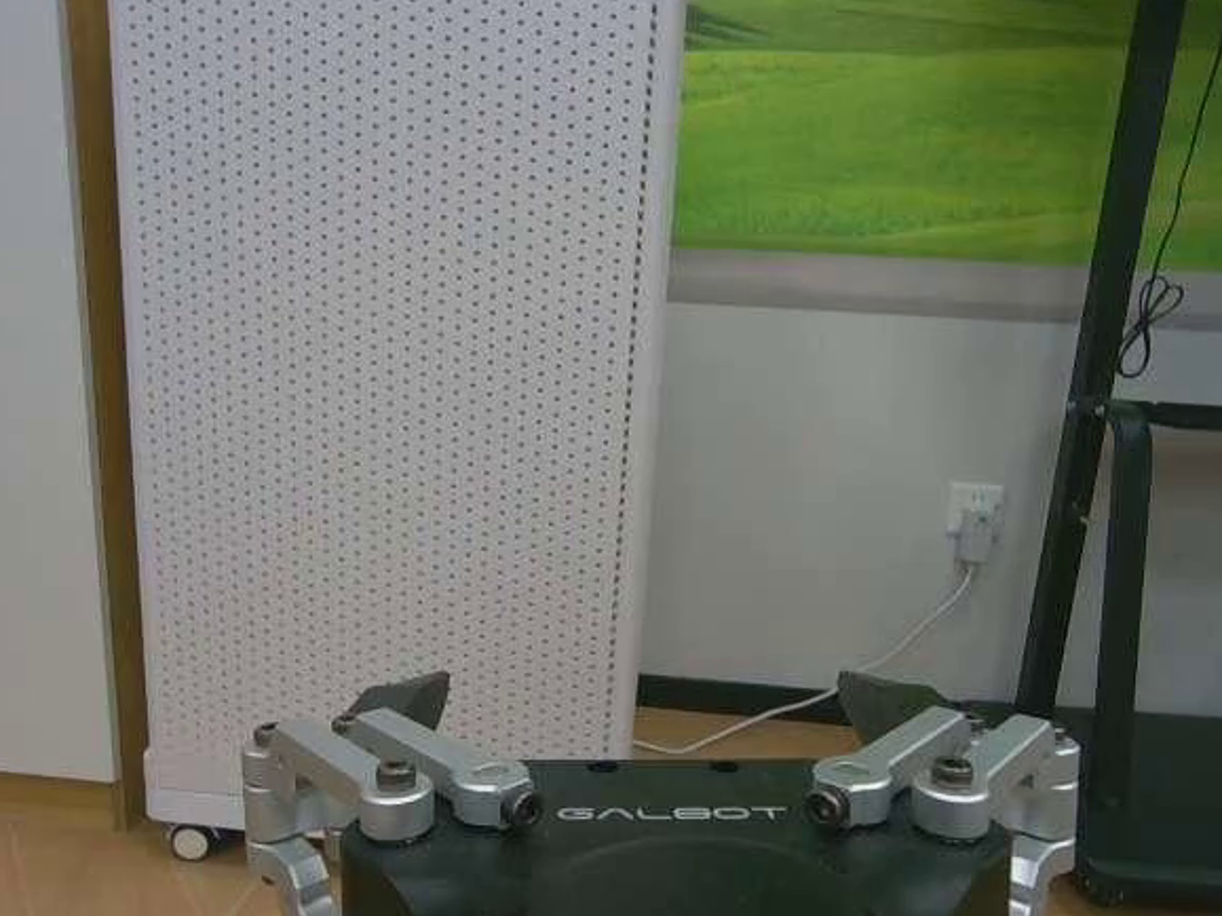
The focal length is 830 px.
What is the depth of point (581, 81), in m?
0.765
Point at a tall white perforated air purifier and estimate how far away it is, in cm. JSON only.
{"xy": [391, 359], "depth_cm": 83.2}
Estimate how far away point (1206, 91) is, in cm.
116.9
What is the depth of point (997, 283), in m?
1.260
